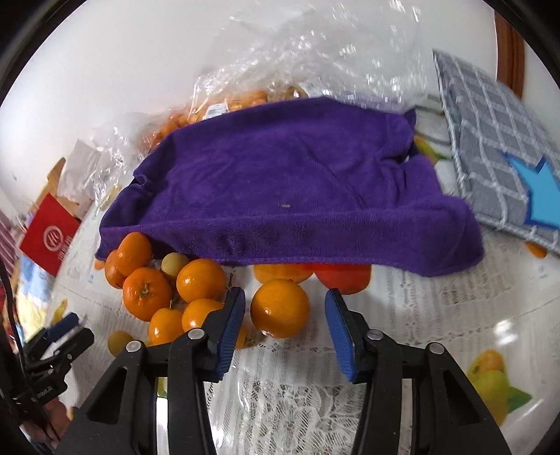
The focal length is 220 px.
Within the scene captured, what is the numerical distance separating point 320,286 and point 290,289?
3.6 cm

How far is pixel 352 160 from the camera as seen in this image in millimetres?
189

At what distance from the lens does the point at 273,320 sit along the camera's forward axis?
0.346 feet

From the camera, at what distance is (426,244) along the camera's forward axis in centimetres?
10.7

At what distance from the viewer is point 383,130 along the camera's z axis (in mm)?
191

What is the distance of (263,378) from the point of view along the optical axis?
11.0 cm

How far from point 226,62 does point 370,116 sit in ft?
0.973

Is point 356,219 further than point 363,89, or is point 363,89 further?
point 363,89

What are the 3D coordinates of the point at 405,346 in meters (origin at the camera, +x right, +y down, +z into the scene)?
(0.047, 0.042, 0.067)

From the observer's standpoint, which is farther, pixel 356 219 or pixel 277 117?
pixel 277 117

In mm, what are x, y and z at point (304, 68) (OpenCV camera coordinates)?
(31, -253, 247)

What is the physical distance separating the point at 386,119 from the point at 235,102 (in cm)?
24.7

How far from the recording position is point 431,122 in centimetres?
21.2

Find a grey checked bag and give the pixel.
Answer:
[490,140]

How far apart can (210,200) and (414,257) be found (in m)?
0.187

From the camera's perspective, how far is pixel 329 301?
0.103m

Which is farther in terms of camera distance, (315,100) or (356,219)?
(315,100)

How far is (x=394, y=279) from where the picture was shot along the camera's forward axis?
126mm

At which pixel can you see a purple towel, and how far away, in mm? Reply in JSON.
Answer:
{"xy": [286, 181], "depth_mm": 194}
